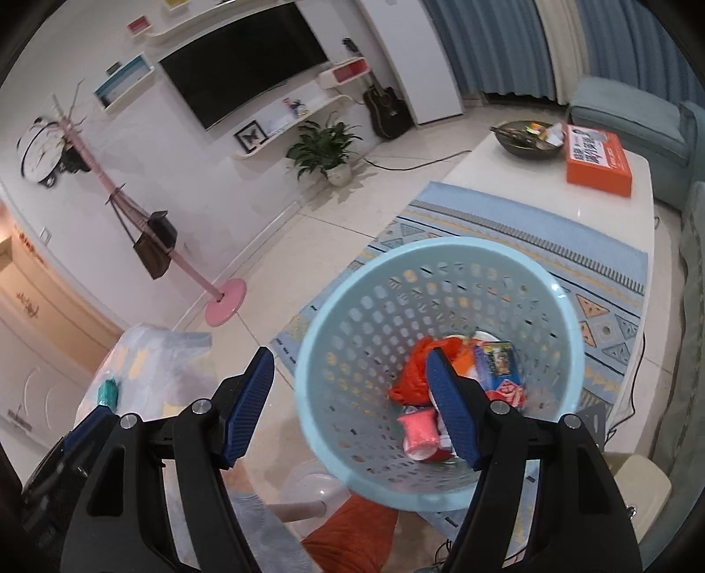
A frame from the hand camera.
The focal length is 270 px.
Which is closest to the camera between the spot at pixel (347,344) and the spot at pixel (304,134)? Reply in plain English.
The spot at pixel (347,344) is the nearer one.
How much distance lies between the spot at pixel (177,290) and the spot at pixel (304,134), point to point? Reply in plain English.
Around 140 centimeters.
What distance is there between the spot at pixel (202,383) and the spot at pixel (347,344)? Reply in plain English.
It comes to 17 centimeters.
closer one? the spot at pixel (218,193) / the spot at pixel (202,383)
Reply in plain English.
The spot at pixel (202,383).
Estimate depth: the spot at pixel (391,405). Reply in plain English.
It's about 38 centimeters away.
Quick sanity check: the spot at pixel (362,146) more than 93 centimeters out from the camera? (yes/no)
yes
